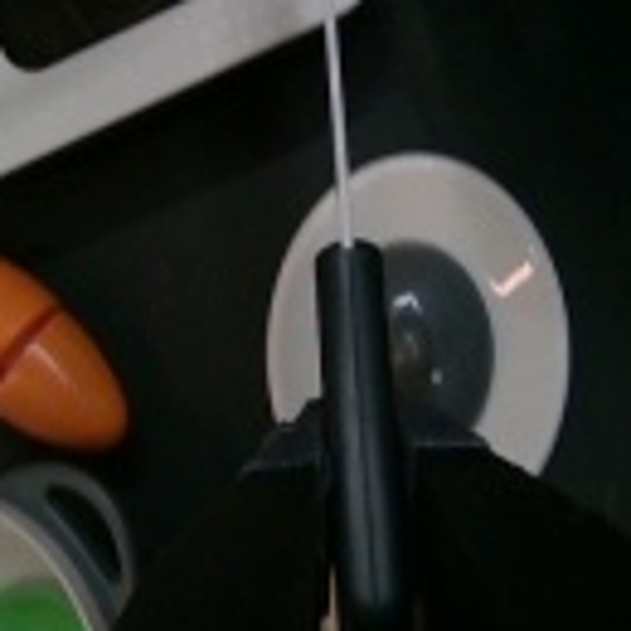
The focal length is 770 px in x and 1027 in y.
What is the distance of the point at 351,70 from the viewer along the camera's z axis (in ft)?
0.84

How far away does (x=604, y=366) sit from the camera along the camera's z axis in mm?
239

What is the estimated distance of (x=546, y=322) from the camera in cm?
23.4

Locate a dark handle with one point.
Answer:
(347, 453)

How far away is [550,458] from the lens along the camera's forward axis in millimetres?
238

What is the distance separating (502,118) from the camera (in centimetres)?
24.9

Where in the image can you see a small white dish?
(453, 317)

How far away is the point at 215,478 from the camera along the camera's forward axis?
0.825 ft

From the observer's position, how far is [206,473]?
252mm
